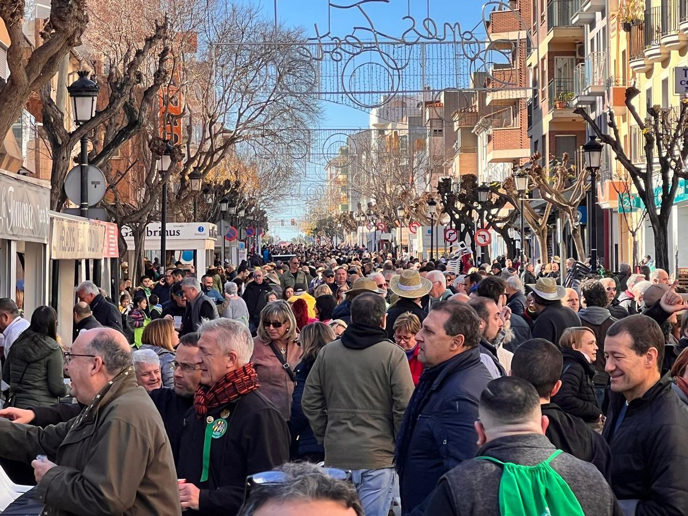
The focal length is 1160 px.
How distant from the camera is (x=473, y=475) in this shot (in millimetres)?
3625

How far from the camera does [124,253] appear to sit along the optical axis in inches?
1296

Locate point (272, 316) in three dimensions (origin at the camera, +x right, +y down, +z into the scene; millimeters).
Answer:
(-544, 447, 8836)

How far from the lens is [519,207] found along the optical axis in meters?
45.6

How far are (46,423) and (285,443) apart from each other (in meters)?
1.66

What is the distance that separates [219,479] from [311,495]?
3.21 m

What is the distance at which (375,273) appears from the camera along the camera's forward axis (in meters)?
16.9

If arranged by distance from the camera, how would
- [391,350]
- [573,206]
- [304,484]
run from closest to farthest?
[304,484] < [391,350] < [573,206]

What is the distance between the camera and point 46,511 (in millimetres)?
4676

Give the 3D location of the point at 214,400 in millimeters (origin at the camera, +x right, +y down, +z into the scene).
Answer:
(-615, 675, 5496)

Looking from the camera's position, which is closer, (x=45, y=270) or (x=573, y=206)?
(x=45, y=270)

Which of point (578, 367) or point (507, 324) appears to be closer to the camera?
point (578, 367)

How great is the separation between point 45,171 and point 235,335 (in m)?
40.5

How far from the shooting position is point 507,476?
3607mm

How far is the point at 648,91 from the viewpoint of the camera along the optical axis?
3641 cm

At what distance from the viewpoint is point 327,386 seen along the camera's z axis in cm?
729

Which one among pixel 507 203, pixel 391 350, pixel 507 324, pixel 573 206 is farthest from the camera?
pixel 507 203

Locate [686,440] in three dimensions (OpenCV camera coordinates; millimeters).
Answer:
(1455, 773, 4930)

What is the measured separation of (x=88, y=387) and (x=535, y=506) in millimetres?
2080

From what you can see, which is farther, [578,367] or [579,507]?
[578,367]

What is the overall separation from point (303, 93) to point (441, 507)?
2469 cm

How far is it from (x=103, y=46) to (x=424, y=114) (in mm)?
24571

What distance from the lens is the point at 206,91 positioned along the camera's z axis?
36781mm
